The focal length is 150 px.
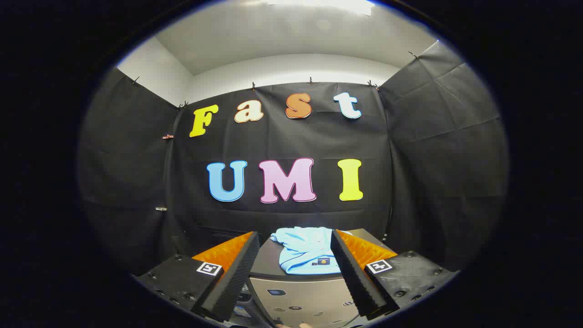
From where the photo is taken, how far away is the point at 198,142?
1.033 m

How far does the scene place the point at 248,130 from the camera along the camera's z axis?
40.39 inches

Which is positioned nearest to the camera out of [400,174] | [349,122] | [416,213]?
[416,213]

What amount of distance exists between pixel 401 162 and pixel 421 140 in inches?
9.29

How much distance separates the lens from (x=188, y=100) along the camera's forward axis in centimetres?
123.0

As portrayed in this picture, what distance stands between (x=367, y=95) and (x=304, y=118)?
2.093 ft

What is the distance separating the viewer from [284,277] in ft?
0.887

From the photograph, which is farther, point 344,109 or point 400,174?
point 344,109

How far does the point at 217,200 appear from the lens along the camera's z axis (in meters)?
0.939

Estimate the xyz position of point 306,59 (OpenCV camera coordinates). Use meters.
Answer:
(0.121, -1.427, 1.229)

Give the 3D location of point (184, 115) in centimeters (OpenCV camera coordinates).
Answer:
(-113.6, -64.4, 111.5)

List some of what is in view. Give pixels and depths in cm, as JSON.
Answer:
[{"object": "light blue garment", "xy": [306, 250], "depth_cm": 38.5}, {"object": "washing machine", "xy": [269, 262], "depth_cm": 34.4}]

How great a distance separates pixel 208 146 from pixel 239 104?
477 millimetres

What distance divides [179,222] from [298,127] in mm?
1321

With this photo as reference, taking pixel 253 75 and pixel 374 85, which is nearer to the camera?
pixel 374 85

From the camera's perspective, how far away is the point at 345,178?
0.911 metres

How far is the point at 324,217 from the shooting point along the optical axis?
87.9 centimetres

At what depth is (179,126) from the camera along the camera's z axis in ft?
3.580
